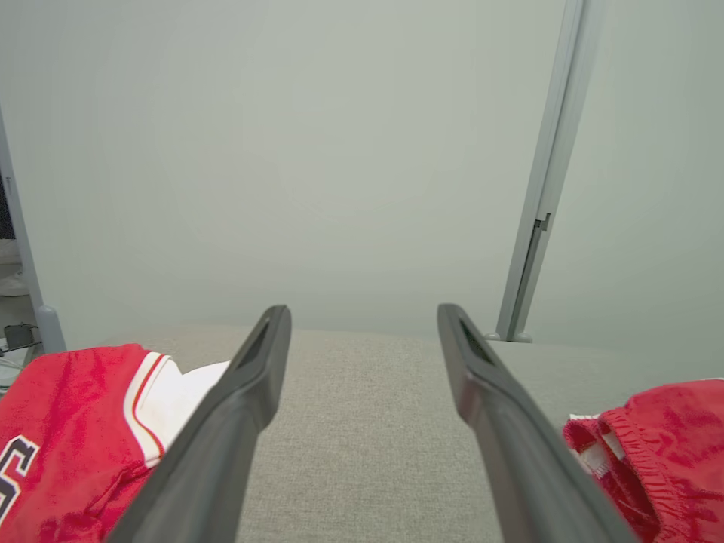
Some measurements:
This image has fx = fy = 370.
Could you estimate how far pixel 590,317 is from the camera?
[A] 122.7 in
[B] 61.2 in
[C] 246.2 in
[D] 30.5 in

D

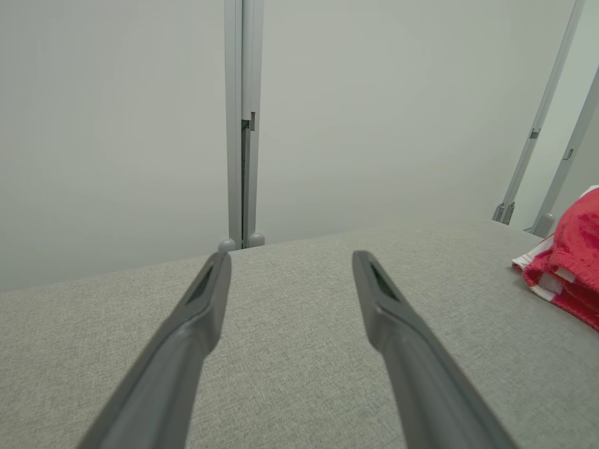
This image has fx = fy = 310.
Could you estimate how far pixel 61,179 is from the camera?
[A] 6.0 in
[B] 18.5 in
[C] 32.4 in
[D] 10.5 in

B

